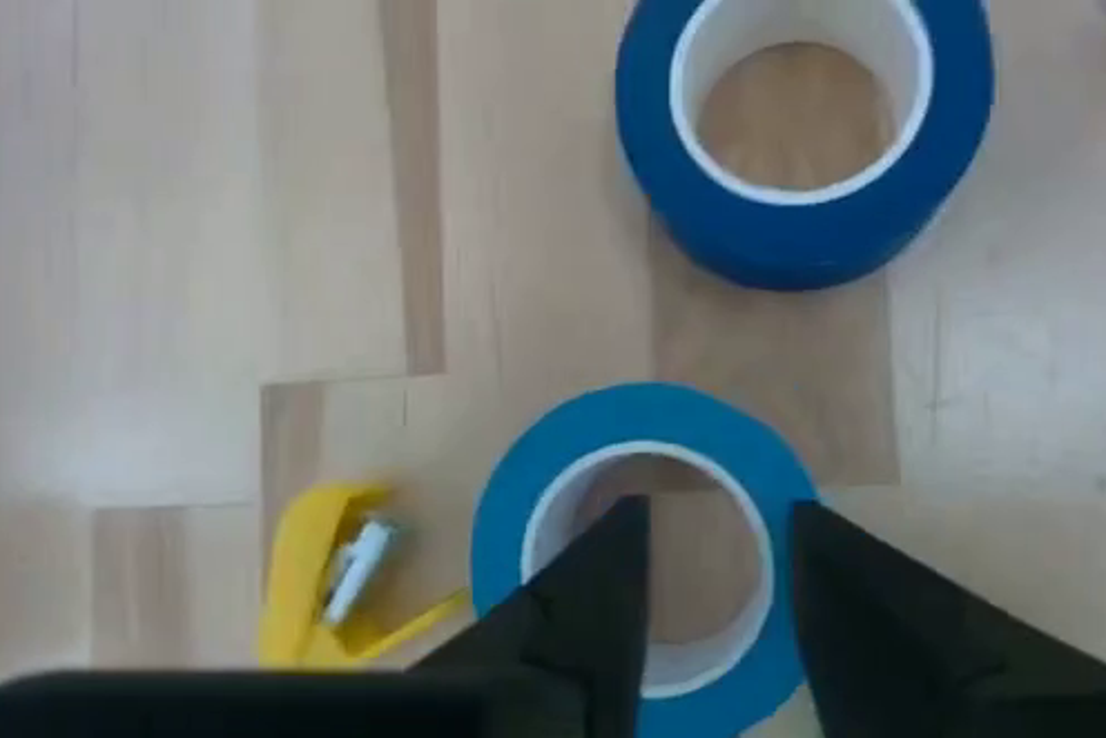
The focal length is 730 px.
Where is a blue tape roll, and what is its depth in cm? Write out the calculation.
Location: (777, 239)
Opposite edges: (623, 143), (977, 143)
Apparent span = 977 - 623 = 354 px
True span ~ 5.8 cm
Depth = focal length * true span / apparent span = 730 * 5.8 / 354 = 12.0 cm
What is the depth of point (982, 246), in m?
0.14
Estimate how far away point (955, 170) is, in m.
0.12
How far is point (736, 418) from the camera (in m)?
0.11
